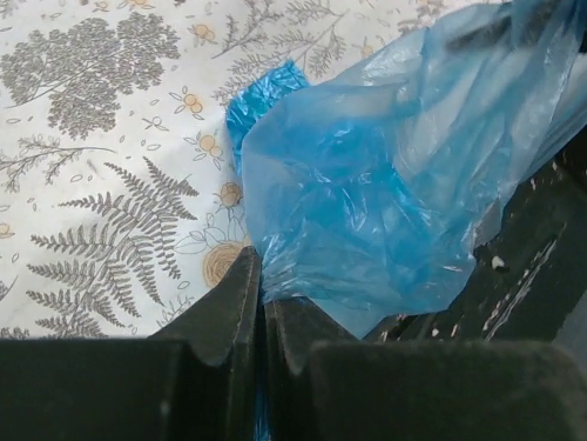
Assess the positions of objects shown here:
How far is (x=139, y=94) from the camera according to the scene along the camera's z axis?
13.47 inches

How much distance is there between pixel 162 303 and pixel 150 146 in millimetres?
117

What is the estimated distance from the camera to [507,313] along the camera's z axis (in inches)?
16.91

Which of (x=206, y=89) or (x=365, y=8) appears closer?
(x=206, y=89)

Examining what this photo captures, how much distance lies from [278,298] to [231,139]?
277mm

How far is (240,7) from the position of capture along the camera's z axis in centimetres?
37.8

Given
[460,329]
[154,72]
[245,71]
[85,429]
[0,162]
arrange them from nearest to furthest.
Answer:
[85,429]
[0,162]
[154,72]
[245,71]
[460,329]

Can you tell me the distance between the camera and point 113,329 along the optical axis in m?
0.318

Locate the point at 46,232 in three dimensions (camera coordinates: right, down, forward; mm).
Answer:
(-172, 8, 310)

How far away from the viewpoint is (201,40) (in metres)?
0.364

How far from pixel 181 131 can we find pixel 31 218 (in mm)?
124

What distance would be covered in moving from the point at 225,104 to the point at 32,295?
0.200 metres

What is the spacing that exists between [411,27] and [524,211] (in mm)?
205

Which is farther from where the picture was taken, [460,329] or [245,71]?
[460,329]

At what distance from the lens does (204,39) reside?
365mm

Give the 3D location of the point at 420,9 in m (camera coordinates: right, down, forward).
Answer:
(0.122, -0.201, 0.439)

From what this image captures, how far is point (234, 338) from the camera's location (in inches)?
3.04

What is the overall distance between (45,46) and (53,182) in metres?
0.103

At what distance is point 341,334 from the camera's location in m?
0.082

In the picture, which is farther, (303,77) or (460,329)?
(460,329)

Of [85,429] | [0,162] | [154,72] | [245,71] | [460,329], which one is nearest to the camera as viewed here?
[85,429]

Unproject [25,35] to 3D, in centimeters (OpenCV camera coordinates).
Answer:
(-19.7, -13.5, 32.0)

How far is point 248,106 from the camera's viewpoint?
35.6cm
